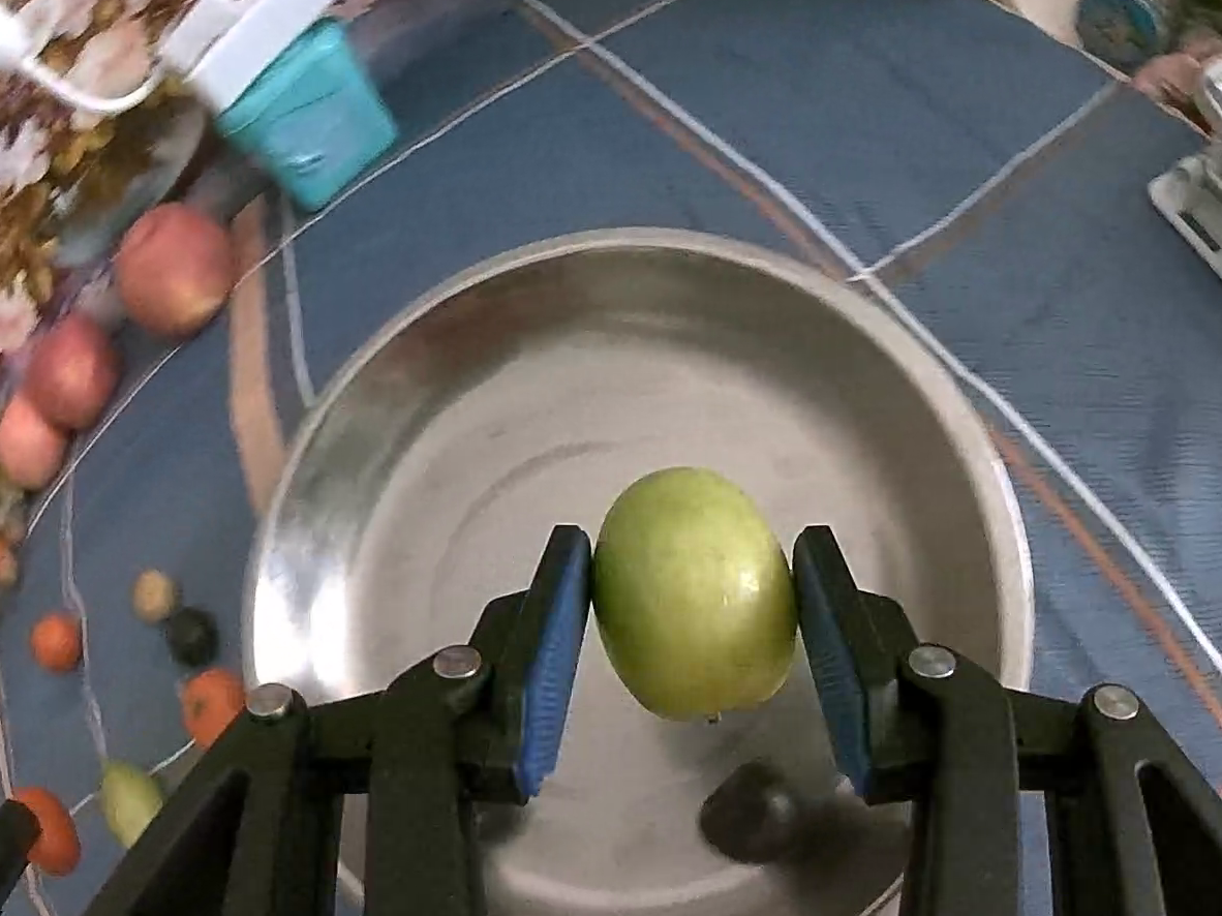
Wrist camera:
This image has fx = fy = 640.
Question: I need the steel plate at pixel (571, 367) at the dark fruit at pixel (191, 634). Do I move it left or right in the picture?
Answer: left

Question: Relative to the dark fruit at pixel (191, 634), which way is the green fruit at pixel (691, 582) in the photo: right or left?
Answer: right

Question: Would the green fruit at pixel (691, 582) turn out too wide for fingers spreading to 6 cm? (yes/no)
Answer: no

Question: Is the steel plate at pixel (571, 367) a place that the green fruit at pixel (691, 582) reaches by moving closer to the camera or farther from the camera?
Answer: farther

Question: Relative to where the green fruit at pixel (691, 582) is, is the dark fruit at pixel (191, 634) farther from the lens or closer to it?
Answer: farther

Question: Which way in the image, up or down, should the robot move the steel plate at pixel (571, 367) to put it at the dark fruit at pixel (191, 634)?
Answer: down

